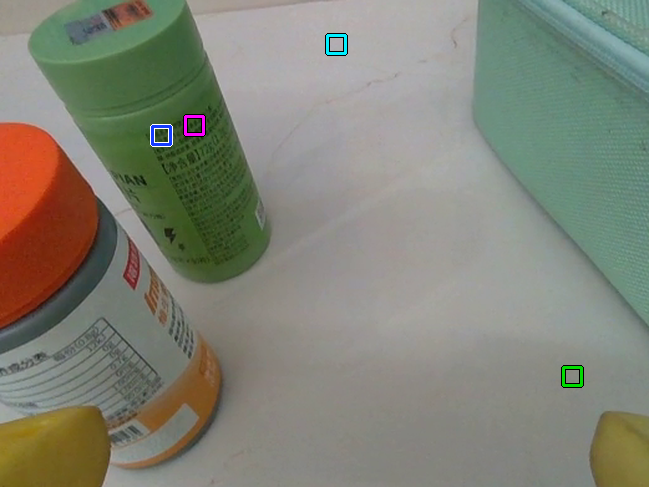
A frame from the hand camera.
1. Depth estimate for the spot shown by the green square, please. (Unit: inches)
The spot shown by the green square appears at a camera distance of 6.5 inches.
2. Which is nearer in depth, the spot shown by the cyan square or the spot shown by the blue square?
Of the spot shown by the cyan square and the spot shown by the blue square, nearest the camera position is the spot shown by the blue square.
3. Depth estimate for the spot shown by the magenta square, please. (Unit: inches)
The camera sees the spot shown by the magenta square at a depth of 6.5 inches.
